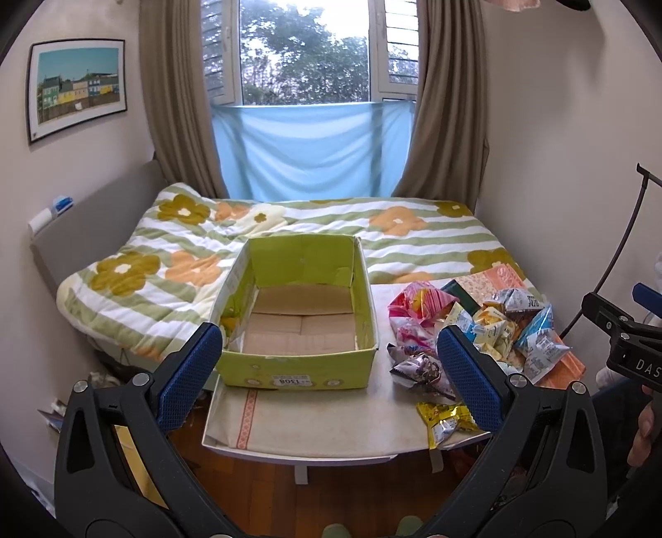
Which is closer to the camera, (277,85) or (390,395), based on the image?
(390,395)

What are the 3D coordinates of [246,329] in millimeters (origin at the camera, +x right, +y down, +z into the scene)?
(-147, 130, 416)

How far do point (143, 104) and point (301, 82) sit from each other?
88.6 cm

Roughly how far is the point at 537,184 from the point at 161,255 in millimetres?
1497

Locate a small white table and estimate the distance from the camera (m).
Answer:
(331, 418), 0.292 m

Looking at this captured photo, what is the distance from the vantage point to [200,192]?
1.191m

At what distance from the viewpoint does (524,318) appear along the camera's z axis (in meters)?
0.355

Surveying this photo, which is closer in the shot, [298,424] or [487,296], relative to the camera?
[298,424]

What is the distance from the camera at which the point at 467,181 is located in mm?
1233

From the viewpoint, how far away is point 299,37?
1032 millimetres

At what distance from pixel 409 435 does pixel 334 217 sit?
37.72 inches

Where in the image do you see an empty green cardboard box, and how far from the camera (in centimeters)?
(298, 372), 28.6 centimeters

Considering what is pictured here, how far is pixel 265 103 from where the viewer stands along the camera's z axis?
1.202 meters

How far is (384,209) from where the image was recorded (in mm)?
1160

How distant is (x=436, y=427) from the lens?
25.2 centimetres

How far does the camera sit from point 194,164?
1101mm

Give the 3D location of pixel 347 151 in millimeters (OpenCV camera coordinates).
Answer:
(91, -561, 1291)

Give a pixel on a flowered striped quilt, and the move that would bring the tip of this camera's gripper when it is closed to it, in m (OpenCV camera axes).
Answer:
[289,227], offset (-0.173, -0.155, 0.944)

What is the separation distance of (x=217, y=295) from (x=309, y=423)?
220 millimetres
